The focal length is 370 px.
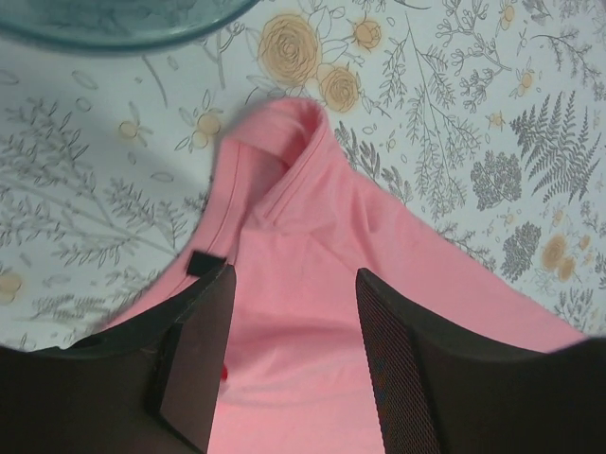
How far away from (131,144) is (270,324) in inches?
5.71

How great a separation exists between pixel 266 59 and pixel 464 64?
6.27 inches

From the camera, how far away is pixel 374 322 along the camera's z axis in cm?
11.0

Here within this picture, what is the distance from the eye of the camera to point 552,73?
321mm

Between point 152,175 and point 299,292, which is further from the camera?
point 299,292

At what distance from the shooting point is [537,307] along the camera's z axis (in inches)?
15.97

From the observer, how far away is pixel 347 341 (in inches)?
11.37

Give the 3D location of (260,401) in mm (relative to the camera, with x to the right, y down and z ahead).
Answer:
(-26, 126, 273)

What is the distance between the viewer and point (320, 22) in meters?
0.22

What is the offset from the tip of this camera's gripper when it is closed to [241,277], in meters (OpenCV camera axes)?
(-0.033, 0.012, 0.086)

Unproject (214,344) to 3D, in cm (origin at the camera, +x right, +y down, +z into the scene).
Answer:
(-2.5, 3.6, 11.6)

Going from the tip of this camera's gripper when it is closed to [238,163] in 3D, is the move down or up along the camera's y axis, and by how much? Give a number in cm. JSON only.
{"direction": "up", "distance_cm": 5.7}

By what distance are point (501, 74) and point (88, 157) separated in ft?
1.00

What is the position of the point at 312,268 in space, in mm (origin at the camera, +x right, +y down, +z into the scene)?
(12, 26, 260)

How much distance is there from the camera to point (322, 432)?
308mm

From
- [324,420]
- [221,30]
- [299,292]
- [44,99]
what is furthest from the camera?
[324,420]

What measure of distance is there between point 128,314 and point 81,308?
0.02m

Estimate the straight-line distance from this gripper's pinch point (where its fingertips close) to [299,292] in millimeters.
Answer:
115

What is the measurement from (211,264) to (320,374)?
0.13 meters

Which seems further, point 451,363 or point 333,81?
point 333,81

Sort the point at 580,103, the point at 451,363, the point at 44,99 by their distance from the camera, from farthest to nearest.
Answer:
the point at 580,103, the point at 44,99, the point at 451,363

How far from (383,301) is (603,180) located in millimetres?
441

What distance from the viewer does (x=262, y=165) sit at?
0.22 m

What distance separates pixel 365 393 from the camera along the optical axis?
318mm

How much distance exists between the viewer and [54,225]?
18.7cm

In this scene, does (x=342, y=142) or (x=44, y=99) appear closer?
(x=44, y=99)

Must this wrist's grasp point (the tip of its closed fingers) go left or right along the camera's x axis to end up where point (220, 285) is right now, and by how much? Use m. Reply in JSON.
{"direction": "left", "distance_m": 0.024}
